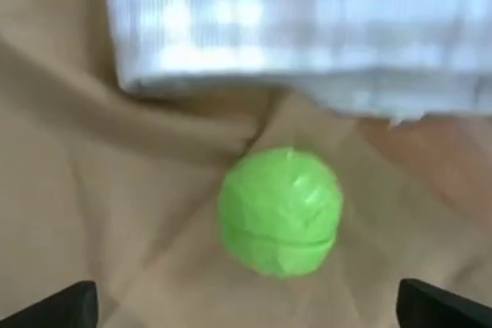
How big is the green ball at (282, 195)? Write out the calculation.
Real size ≈ 5.0 cm
Edges: (263, 274), (294, 149)
Size in pixels = √((294 − 263)² + (274 − 149)²) = 129 px
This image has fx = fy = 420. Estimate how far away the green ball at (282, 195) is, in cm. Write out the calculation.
Depth = focal length × real size ÷ size in pixels = 420 × 5.0 ÷ 129 = 16.3 cm
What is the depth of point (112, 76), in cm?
17.6
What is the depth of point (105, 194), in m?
0.203
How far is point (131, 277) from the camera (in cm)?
21.5
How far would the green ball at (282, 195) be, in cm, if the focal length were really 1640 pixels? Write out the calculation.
Depth = focal length × real size ÷ size in pixels = 1640 × 5.0 ÷ 129 = 63.6 cm
